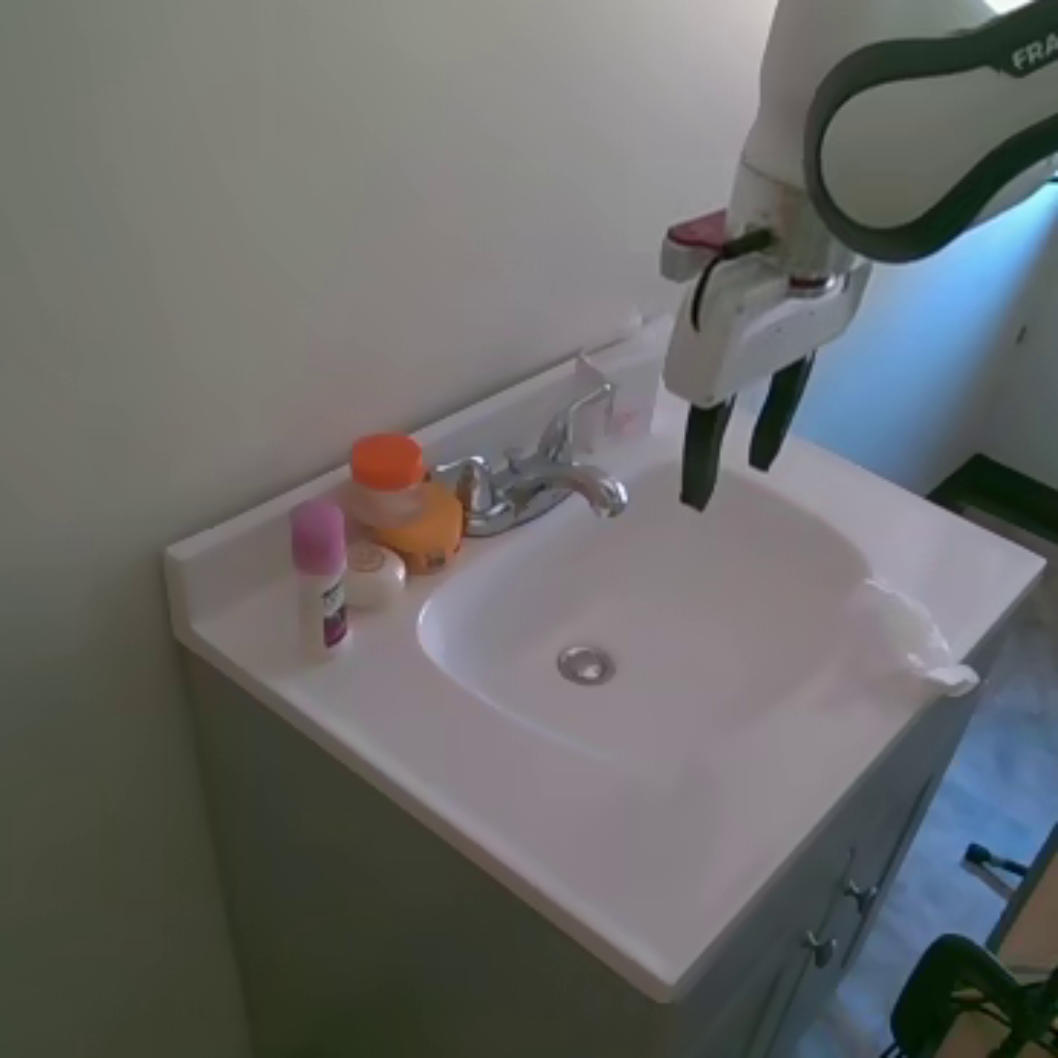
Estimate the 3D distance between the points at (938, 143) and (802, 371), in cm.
28.6
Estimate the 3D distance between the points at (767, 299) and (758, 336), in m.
0.025
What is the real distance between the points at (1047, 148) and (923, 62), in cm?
7.0
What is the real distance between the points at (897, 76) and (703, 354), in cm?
19.2
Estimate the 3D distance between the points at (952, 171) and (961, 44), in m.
0.053
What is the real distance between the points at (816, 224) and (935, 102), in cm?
15.0
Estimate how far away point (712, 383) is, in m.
0.690
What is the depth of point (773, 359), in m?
0.745
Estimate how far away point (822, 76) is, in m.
0.623
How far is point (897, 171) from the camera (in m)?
0.541
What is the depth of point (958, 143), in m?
0.528
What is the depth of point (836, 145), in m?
0.554
